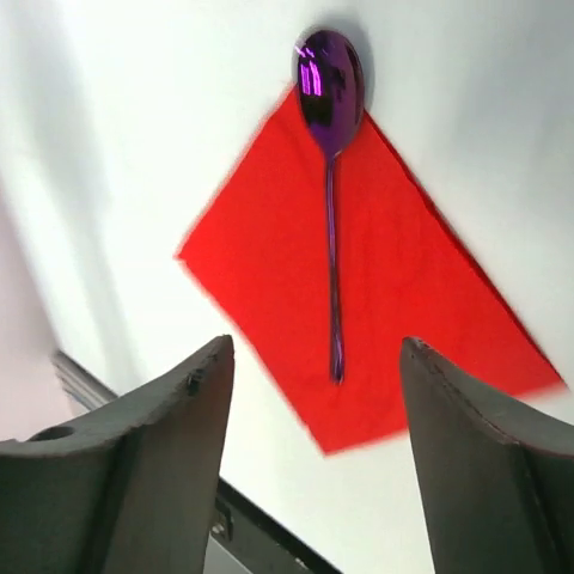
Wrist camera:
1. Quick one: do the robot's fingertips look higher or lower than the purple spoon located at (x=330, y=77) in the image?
In the image, the robot's fingertips appear lower than the purple spoon located at (x=330, y=77).
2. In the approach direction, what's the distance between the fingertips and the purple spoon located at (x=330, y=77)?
About 120 millimeters, forward only.
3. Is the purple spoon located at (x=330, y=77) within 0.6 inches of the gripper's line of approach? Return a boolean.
false
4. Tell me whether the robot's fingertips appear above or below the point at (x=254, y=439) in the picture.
The robot's fingertips appear above the point at (x=254, y=439) in the picture.
